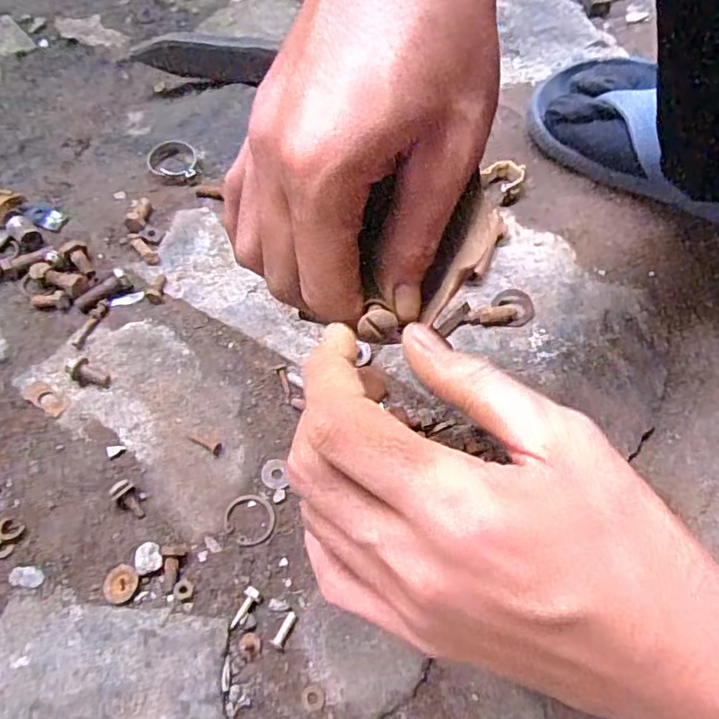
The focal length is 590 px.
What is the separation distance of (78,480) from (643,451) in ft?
1.105

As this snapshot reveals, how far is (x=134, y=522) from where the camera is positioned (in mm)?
332

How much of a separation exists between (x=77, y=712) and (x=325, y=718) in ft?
0.384

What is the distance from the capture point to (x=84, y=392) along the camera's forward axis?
0.369 m

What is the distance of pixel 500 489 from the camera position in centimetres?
14.4

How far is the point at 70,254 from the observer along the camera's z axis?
408mm

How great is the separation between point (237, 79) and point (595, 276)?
33.4 cm

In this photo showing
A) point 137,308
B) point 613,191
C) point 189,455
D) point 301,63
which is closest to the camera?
point 301,63

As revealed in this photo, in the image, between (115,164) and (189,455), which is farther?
(115,164)

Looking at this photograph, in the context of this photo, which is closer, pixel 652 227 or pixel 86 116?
pixel 652 227

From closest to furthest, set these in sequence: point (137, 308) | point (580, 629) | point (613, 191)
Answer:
point (580, 629), point (137, 308), point (613, 191)

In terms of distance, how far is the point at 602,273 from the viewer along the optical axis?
1.380ft

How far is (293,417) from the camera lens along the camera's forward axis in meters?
0.368

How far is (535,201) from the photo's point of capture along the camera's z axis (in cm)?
45.7

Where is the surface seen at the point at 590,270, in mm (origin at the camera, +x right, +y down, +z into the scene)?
(166, -64, 422)

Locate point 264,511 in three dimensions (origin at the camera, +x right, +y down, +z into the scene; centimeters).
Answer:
(-5.5, 8.8, 33.8)

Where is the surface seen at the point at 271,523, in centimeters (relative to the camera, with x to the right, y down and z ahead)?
(-5.0, 9.4, 33.5)

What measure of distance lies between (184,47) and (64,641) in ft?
1.428

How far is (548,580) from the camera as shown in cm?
14.1

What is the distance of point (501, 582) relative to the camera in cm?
14.3

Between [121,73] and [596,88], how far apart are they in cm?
40.5

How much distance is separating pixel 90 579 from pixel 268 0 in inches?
21.13

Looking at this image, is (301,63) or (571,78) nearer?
(301,63)
